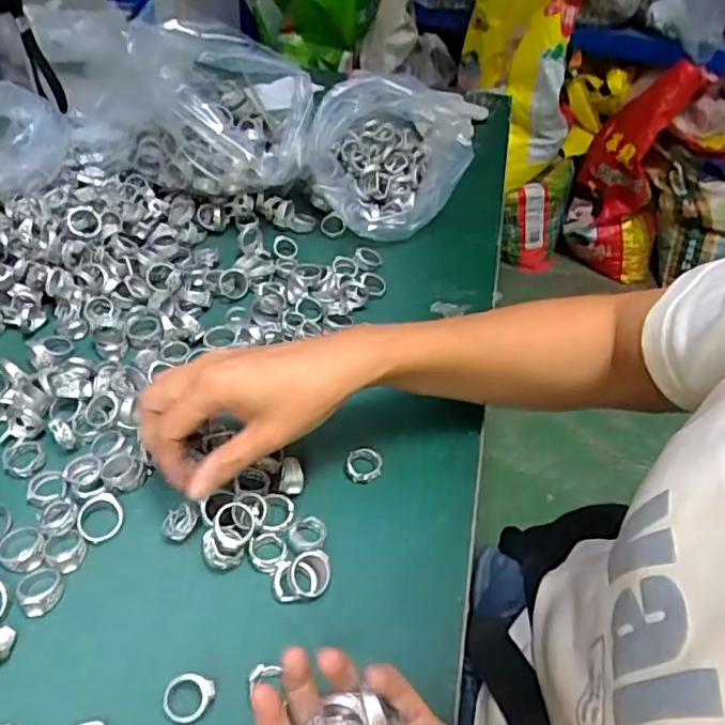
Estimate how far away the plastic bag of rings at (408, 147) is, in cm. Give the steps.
Endpoints: (414, 79), (359, 236)
True size ≈ 16.9 cm
Size in pixels = sqrt((414 - 359)^2 + (236 - 79)^2) = 166 px
Focal length ≈ 610 px
Distance from the camera = focal length * true size / size in pixels = 610 * 16.9 / 166 = 62.1 cm
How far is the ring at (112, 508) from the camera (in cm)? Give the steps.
Endpoints: (100, 493), (100, 544)
True size ≈ 3.1 cm
Size in pixels = 544 - 493 = 51 px
Distance from the camera = focal length * true size / size in pixels = 610 * 3.1 / 51 = 37.1 cm
